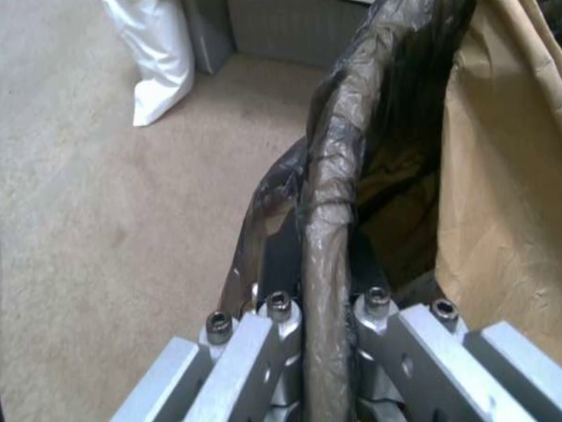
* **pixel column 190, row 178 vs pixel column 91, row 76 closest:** pixel column 190, row 178
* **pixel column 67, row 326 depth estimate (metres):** 0.531
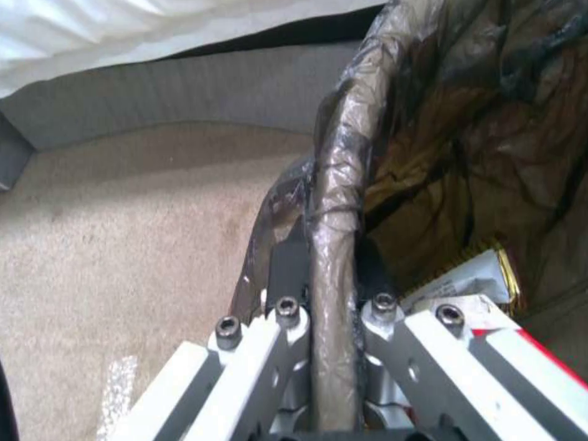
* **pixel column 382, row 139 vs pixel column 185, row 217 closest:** pixel column 382, row 139
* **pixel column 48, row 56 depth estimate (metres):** 0.474
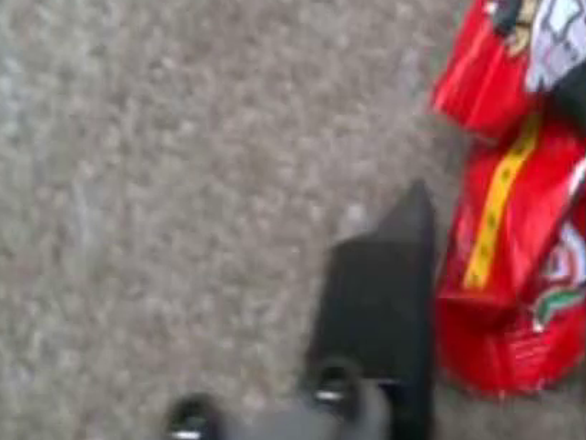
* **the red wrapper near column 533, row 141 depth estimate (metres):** 0.119
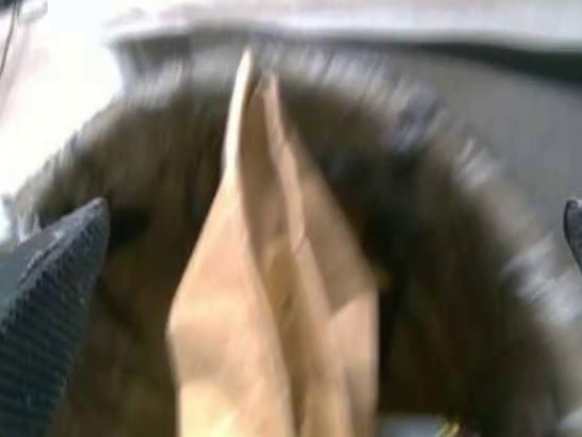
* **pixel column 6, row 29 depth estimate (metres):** 1.841
